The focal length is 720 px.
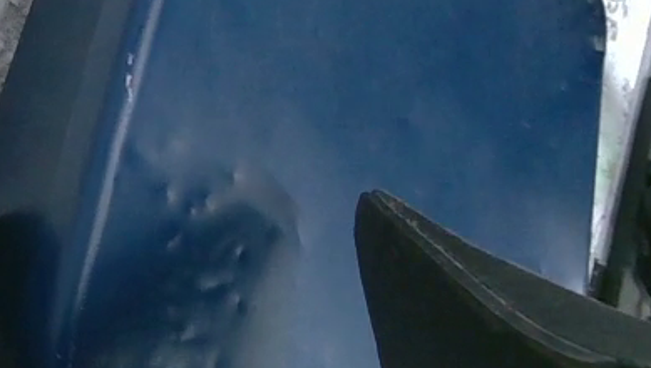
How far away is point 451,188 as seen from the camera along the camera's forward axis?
200 mm

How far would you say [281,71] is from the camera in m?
0.153

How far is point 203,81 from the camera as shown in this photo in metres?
0.137

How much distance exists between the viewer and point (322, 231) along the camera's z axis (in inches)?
6.36

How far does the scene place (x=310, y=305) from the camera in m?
0.158

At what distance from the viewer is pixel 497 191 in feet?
0.718

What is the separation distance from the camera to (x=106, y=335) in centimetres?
11.9

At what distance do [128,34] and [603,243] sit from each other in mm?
380

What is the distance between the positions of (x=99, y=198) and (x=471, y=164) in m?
0.118

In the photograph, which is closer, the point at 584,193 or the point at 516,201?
the point at 516,201

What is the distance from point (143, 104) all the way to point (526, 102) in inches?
5.64

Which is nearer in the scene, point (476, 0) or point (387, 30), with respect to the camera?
point (387, 30)

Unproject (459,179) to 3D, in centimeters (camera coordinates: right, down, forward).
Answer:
(3.5, -0.2, 20.4)

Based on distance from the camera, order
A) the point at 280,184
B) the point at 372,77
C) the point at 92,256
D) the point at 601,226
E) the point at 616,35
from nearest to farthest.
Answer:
1. the point at 92,256
2. the point at 280,184
3. the point at 372,77
4. the point at 601,226
5. the point at 616,35

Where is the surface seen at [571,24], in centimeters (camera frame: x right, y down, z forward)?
(8.2, -5.5, 26.0)

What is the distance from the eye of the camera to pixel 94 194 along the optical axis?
0.119m

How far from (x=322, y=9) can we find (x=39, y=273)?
0.283 feet

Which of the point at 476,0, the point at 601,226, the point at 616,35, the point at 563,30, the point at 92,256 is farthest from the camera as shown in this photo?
the point at 616,35

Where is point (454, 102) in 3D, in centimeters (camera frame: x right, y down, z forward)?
(3.4, -2.2, 20.4)

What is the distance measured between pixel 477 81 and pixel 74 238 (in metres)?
0.134

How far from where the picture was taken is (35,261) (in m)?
0.119

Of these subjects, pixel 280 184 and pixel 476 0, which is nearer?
pixel 280 184

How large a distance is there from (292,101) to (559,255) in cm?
12.3
